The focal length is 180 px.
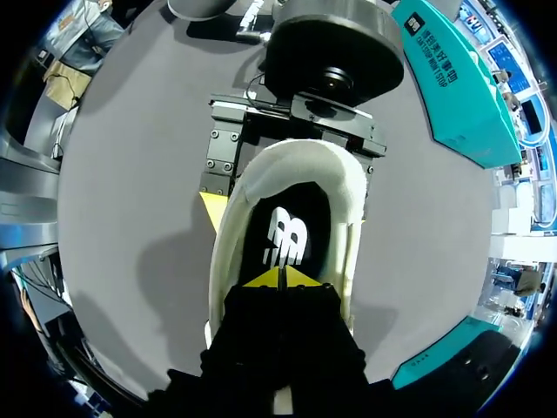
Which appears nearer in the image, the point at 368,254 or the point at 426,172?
the point at 368,254

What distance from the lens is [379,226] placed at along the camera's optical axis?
187mm

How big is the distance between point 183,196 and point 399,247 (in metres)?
0.251

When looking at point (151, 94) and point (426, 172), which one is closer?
point (151, 94)

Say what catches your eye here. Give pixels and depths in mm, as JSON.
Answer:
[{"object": "insole", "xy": [287, 231], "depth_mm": 130}]

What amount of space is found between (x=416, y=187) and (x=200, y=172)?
0.854 ft

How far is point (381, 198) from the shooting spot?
0.622 ft

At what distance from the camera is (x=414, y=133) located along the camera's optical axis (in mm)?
207

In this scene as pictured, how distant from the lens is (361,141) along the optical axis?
117 millimetres

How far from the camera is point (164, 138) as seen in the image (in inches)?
6.30

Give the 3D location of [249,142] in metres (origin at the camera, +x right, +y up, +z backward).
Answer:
(-0.033, 0.057, -0.173)

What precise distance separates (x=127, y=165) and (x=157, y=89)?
0.102m

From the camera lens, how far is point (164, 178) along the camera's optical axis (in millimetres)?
158

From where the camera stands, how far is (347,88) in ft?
0.239

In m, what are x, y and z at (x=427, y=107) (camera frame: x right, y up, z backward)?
(0.250, 0.160, -0.213)

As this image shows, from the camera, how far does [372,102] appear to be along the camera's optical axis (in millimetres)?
199

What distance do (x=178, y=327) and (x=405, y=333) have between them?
32.3 centimetres

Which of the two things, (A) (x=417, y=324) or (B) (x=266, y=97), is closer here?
(B) (x=266, y=97)
